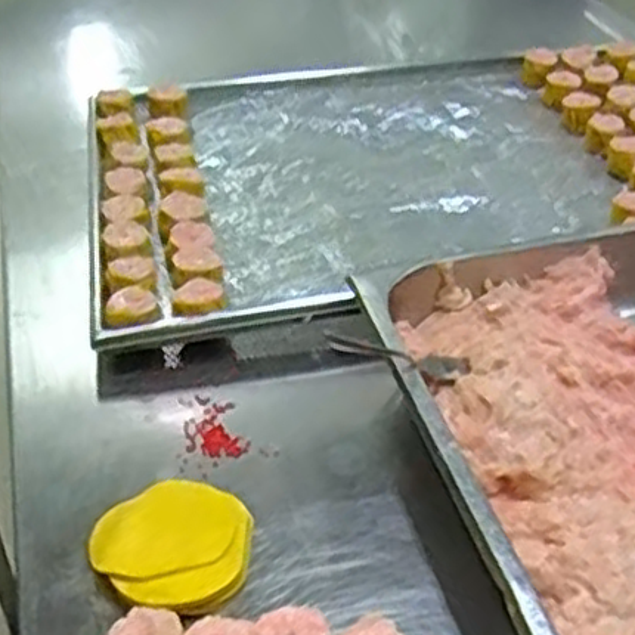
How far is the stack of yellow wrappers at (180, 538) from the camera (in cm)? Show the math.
Edge pixels: (87, 546), (251, 546)
Actual span ~ 9.3 cm
Span in pixels = 251 - 87 = 164 px
Focal length ~ 940 px
Distance = focal length * actual span / span in pixels = 940 * 9.3 / 164 = 53.3 cm
